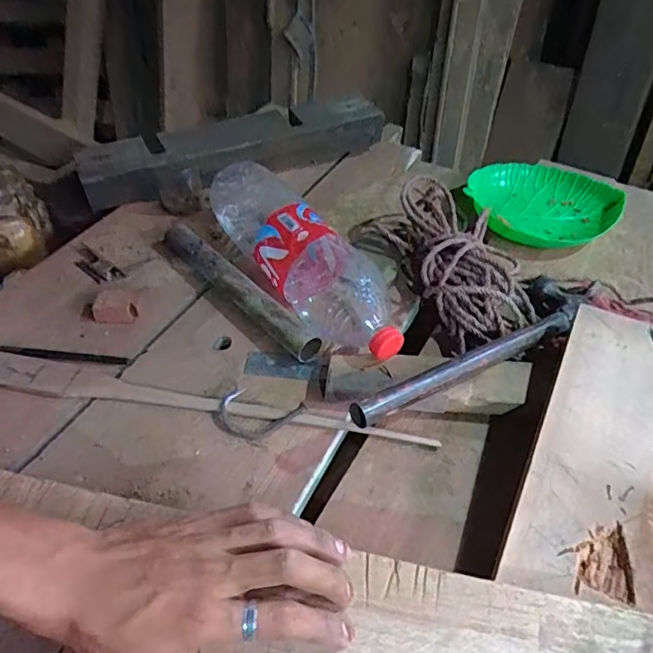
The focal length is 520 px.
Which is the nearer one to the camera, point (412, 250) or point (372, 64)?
point (412, 250)

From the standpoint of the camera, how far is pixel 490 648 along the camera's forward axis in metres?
0.30

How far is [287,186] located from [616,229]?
1.441ft

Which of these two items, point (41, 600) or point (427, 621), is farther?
point (427, 621)

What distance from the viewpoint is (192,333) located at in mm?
541

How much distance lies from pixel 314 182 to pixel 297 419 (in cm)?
39.9

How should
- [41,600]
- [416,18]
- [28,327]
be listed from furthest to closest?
[416,18] → [28,327] → [41,600]

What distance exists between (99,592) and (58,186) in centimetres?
72.4

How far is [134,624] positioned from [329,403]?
23.4 centimetres

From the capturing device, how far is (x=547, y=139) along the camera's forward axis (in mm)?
894

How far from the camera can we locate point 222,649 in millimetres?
306

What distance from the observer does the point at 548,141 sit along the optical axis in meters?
0.89

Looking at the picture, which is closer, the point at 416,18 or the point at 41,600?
the point at 41,600

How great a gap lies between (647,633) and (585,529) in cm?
7.0

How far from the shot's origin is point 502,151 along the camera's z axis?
91.4 cm

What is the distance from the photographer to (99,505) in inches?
14.45

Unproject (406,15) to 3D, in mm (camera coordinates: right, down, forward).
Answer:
(126, -493, 816)

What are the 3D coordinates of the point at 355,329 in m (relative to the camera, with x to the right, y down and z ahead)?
(0.029, 0.003, 0.516)

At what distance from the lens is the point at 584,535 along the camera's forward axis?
1.170ft

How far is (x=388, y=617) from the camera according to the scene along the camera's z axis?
0.31 m

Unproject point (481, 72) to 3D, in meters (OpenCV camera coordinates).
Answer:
(0.241, -0.394, 0.798)

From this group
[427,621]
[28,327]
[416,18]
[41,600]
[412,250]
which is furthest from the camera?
[416,18]

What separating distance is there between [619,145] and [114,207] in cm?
80.5
